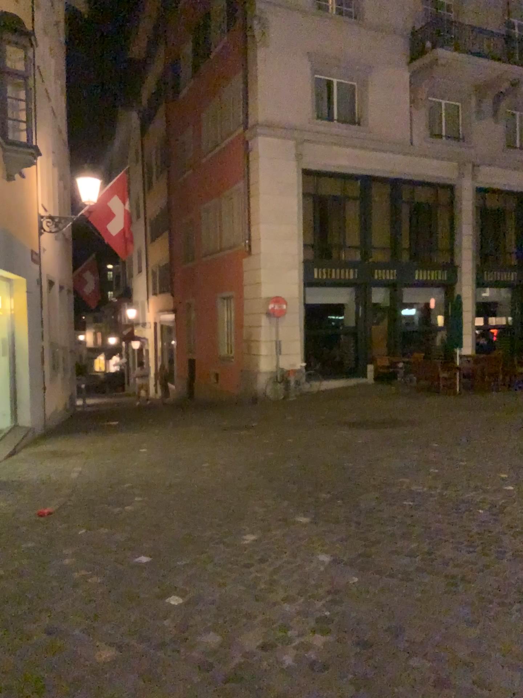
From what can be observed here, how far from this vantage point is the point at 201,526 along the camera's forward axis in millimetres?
4480

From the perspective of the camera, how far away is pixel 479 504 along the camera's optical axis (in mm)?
4789

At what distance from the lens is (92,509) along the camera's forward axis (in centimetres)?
492

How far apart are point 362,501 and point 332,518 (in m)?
0.49

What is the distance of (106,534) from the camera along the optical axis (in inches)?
170

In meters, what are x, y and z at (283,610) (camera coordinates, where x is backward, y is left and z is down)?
(-3.12, -0.12, 1.44)

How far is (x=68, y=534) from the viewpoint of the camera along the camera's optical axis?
14.2 feet

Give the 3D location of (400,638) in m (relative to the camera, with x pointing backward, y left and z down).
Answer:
(-2.83, -0.68, 1.44)

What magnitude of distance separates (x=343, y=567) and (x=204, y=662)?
1.26m

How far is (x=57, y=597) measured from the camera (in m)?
3.34

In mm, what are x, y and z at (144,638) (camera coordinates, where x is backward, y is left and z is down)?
(-2879, 574, 1465)

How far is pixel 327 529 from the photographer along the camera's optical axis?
4352mm

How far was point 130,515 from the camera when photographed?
15.6 ft

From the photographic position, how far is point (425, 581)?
11.2ft
